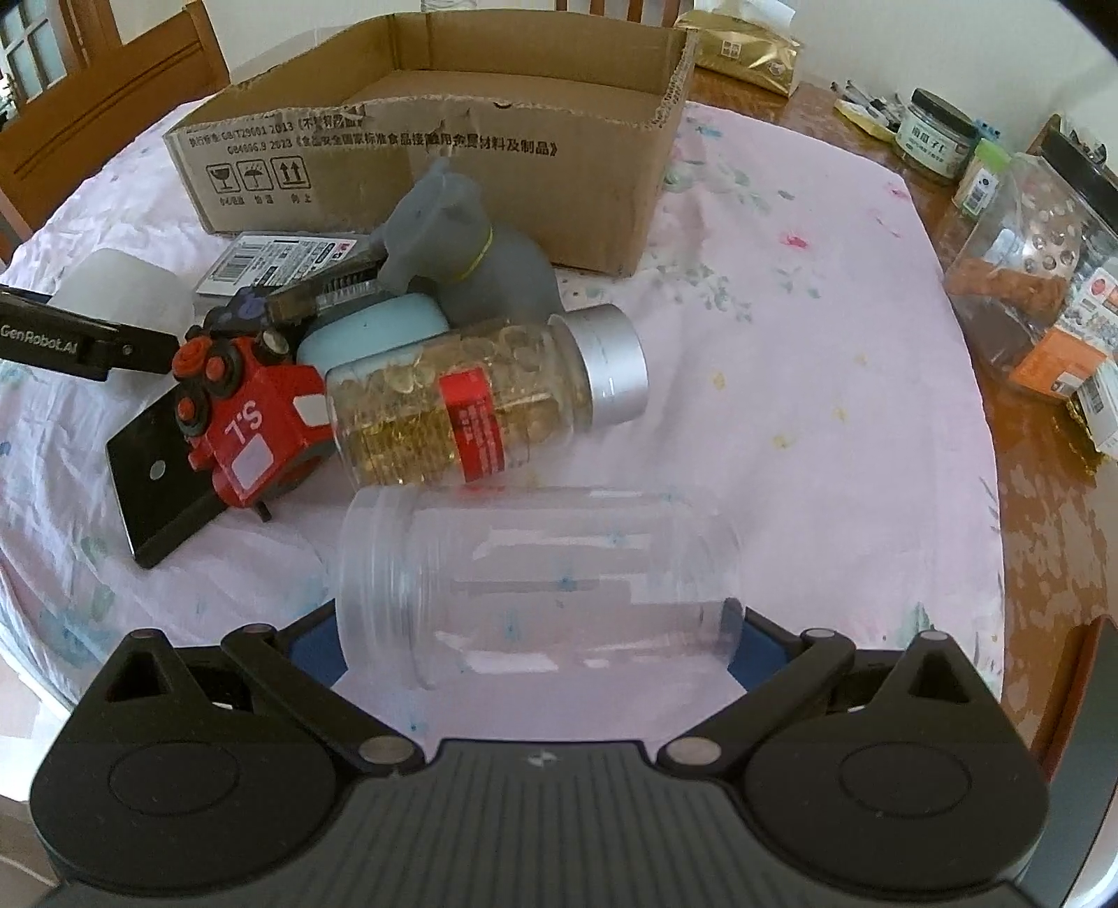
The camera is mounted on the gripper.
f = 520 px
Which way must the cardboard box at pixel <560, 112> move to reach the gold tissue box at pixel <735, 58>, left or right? right
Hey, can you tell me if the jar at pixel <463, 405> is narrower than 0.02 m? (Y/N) N.
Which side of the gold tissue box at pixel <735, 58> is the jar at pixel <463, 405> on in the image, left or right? left
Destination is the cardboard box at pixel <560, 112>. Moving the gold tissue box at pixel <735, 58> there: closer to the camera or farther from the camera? closer
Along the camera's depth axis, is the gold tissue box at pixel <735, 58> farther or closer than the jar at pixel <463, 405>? farther
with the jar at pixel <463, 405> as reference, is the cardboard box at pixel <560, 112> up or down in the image up
